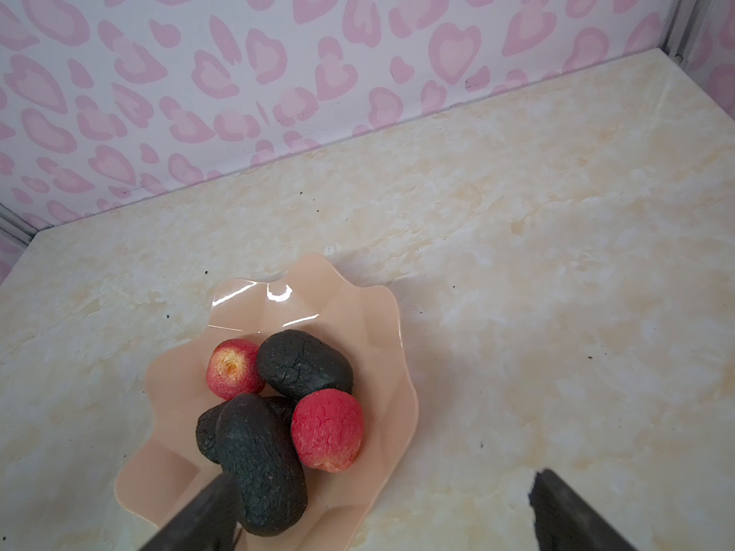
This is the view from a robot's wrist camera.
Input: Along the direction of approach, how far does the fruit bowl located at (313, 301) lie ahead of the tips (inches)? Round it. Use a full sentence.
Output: In the pointing direction, the distance still to close between the jaws and the fruit bowl located at (313, 301) is 9 inches.
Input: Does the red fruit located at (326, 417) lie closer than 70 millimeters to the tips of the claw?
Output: No.
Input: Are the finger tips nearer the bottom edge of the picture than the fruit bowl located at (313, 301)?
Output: Yes.
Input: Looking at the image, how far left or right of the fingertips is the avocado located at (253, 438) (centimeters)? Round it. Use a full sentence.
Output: The left/right gap between the gripper fingers and the avocado located at (253, 438) measures 9 centimeters left.
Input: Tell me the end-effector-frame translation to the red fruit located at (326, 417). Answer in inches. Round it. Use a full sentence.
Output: In gripper coordinates, the offset from the fingertips to the red fruit located at (326, 417) is 1 inch left, 4 inches down and 5 inches forward.
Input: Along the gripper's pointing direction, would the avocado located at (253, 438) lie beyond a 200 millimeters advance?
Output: No.
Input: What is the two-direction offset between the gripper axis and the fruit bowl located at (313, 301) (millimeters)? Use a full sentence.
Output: To line the gripper up with the fruit bowl located at (313, 301) in its own frame, it should move 66 millimeters left and 68 millimeters down.
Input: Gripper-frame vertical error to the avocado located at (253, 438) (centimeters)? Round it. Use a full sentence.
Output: The TCP, moving up or down in the tool frame to center on the avocado located at (253, 438), needs to go 10 centimeters down.
